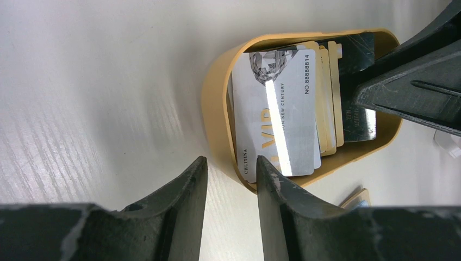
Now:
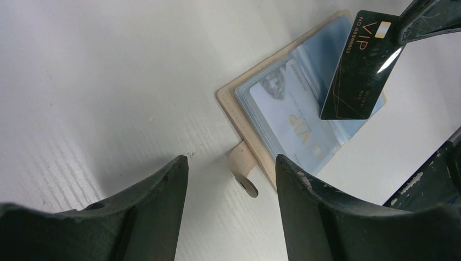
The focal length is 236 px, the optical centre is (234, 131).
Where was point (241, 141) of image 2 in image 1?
out of view
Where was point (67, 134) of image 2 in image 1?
out of view
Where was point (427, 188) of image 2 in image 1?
out of view
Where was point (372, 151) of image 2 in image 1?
out of view
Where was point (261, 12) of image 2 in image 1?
hidden
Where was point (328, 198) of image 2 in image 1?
on the gripper
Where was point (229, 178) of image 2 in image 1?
out of view
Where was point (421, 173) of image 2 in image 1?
out of view
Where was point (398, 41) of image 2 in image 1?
moved
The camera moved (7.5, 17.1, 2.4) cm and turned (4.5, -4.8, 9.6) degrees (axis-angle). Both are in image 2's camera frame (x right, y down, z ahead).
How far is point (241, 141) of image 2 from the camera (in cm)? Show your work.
In image 1: out of view, so can't triangulate
Depth by eye ≈ 17.6 cm
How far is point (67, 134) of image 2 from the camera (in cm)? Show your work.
In image 1: out of view, so can't triangulate
Depth by eye ≈ 13.1 cm
